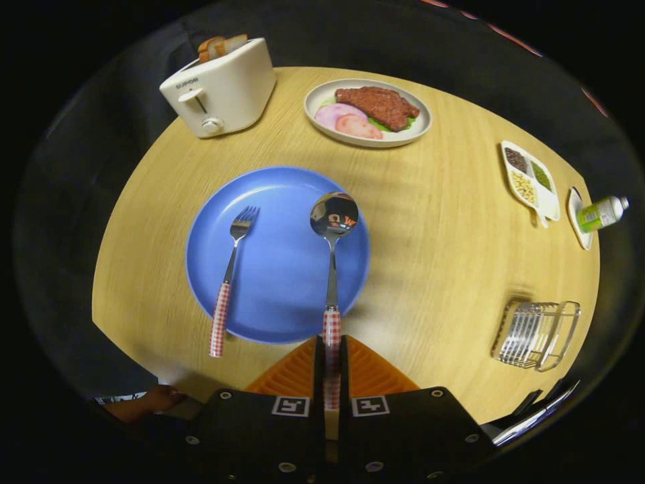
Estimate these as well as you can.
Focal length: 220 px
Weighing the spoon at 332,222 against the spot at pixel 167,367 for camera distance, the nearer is the spoon at 332,222.
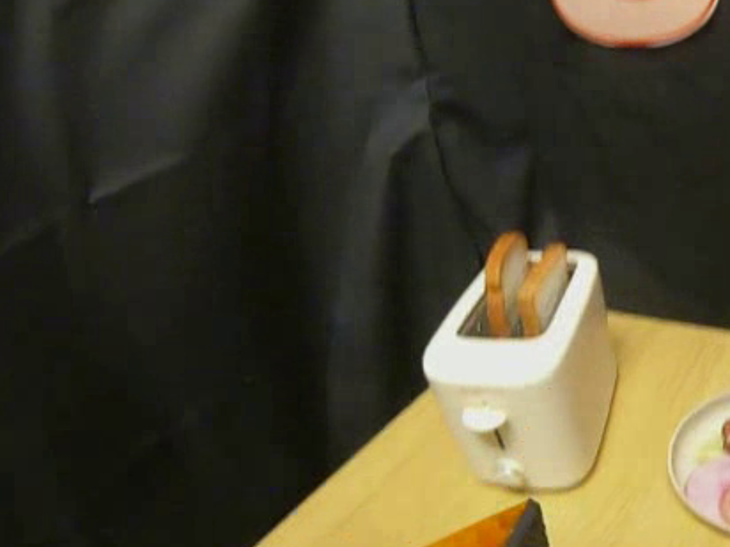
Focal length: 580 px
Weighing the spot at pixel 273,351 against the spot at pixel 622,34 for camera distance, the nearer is the spot at pixel 622,34.
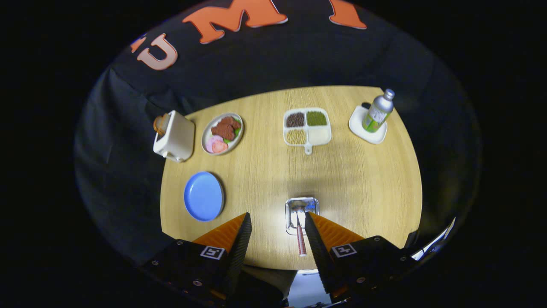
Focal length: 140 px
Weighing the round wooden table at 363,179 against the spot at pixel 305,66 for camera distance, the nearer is the round wooden table at 363,179.
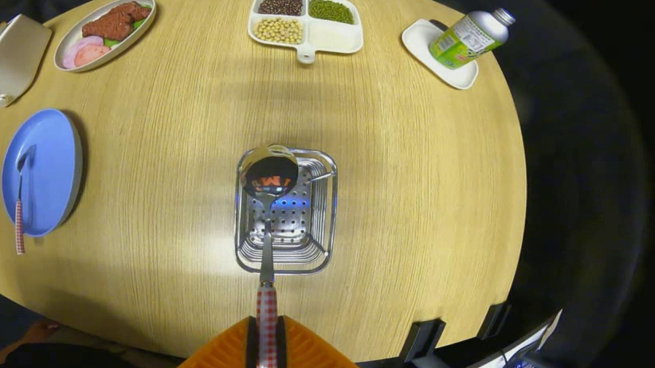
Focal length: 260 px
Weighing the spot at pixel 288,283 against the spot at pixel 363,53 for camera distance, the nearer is the spot at pixel 288,283.
